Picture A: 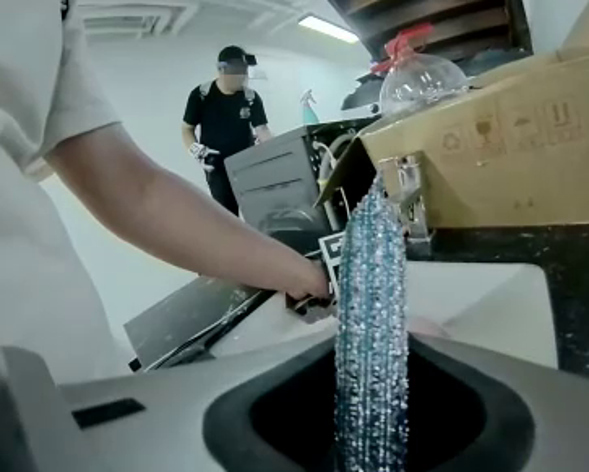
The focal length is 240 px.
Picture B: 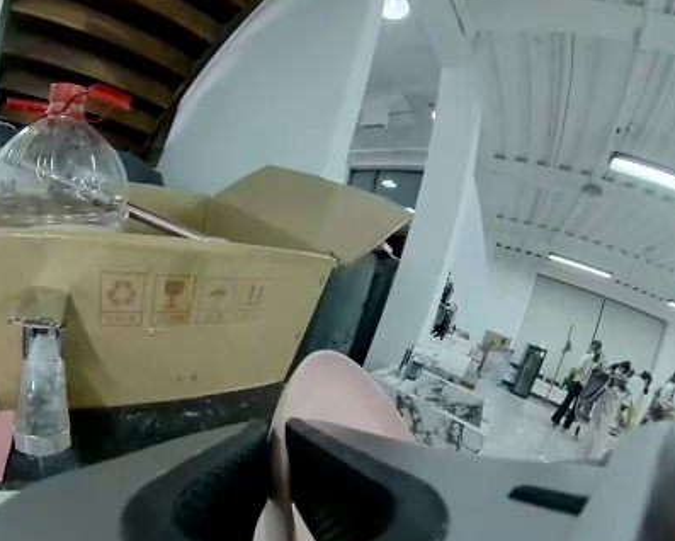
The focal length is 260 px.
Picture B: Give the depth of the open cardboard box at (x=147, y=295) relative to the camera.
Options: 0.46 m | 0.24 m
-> 0.24 m
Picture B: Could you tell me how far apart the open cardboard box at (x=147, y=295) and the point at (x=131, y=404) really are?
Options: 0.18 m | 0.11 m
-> 0.18 m
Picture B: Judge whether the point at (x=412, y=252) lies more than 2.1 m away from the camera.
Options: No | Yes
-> No
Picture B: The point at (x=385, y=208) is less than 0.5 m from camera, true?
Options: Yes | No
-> No
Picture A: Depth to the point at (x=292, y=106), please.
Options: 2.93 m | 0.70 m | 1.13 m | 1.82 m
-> 2.93 m
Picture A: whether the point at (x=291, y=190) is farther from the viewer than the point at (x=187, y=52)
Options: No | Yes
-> No
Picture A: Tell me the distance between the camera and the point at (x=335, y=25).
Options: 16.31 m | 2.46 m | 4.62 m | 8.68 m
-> 2.46 m
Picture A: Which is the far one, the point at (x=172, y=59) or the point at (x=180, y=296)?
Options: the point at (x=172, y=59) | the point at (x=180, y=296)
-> the point at (x=172, y=59)
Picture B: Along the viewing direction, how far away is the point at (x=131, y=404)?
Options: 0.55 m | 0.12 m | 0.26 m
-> 0.26 m
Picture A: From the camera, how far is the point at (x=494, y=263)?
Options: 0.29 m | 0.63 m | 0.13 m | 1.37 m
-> 0.29 m
